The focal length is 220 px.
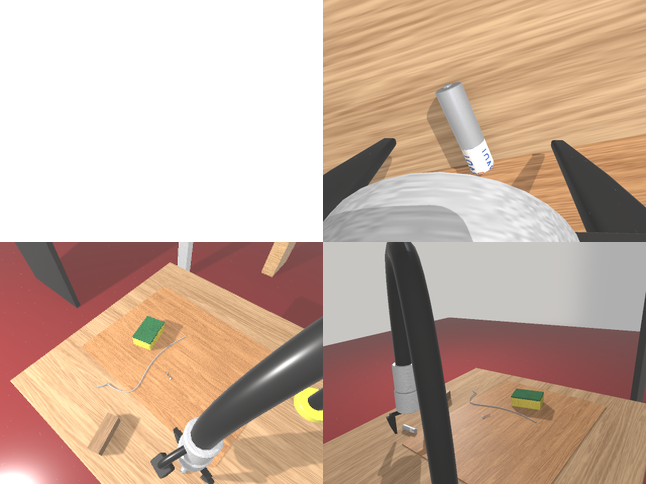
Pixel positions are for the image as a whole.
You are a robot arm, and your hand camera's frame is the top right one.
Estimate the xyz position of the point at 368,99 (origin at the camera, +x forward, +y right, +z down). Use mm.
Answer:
(125, -65, -12)

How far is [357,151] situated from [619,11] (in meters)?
0.160

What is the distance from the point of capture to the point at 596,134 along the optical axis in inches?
4.95

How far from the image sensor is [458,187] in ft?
0.133

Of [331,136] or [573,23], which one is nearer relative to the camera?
[573,23]

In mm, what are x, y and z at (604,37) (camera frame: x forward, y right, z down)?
(106, 57, -39)

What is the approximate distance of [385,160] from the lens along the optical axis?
0.142 meters

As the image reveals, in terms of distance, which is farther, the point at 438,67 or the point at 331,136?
the point at 331,136

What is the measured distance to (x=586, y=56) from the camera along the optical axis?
0.109 m

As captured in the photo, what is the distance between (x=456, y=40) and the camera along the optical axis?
110mm

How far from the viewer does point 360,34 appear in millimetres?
112

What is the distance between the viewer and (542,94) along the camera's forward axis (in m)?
0.118

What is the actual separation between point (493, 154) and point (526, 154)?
0.76 inches

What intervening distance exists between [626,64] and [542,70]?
41mm

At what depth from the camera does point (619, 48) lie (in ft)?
0.352

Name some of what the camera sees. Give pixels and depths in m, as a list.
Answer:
- battery [465, 127]: 0.113 m

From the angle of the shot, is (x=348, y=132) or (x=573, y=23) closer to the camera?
(x=573, y=23)

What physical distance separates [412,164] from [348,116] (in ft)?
0.151
